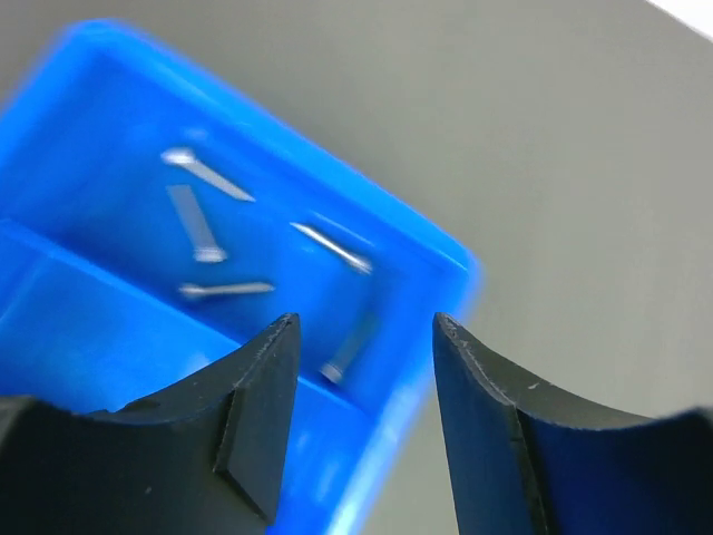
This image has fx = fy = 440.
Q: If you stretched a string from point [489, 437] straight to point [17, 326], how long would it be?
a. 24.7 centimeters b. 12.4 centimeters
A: a.
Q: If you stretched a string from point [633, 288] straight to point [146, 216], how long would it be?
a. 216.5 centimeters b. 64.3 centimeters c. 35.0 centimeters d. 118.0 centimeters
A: c.
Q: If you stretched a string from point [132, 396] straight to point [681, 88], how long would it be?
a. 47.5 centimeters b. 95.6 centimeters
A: a.
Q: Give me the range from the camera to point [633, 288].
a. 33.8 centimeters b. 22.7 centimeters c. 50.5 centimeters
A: a.
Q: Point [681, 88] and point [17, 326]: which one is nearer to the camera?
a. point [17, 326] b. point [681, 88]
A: a.
